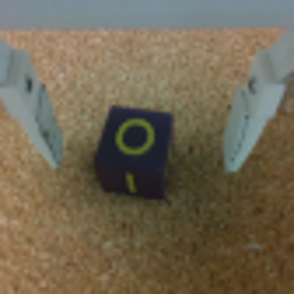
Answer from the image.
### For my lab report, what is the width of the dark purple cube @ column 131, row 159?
about 33 mm

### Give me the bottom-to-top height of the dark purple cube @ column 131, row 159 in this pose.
about 34 mm

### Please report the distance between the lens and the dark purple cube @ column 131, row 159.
about 176 mm

